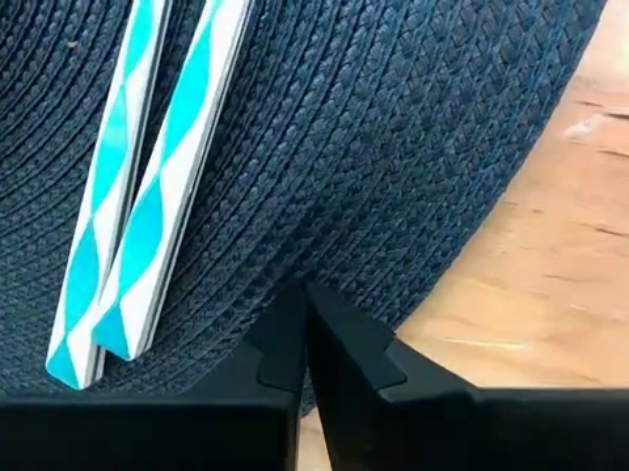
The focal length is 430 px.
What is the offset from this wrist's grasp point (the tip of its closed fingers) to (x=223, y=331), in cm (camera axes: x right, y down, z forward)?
(-2.4, 0.7, 0.2)

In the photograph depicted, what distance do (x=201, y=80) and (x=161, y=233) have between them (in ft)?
0.126

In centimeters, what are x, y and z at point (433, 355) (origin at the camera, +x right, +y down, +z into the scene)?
(2.9, 3.0, 10.9)

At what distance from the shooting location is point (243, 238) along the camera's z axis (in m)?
0.107

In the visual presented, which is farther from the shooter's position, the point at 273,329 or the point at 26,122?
the point at 26,122

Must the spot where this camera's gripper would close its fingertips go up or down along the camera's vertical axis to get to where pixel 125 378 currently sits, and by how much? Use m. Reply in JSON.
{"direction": "down", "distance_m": 0.023}

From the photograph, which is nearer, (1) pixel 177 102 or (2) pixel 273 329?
(2) pixel 273 329

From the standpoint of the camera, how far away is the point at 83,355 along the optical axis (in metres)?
0.114

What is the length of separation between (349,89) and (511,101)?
35mm

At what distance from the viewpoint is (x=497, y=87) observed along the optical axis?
95 millimetres

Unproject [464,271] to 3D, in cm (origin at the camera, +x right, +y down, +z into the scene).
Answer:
(3.5, 0.9, 10.6)

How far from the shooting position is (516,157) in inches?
3.83

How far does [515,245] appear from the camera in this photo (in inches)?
4.04

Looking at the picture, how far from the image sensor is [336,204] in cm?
10.2

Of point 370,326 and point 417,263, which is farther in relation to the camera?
point 417,263

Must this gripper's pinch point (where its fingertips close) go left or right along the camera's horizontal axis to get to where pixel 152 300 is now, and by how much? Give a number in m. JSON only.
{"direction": "left", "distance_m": 0.042}

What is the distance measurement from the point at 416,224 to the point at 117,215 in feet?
0.247

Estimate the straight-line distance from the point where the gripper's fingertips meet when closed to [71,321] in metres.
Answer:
0.069

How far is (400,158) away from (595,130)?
40 millimetres

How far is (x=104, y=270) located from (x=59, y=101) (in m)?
0.049

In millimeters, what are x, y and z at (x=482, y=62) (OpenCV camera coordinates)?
(36, -37, 95)

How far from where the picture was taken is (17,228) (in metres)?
0.121

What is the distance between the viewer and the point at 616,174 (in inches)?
3.77

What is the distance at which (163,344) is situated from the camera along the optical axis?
4.56 inches
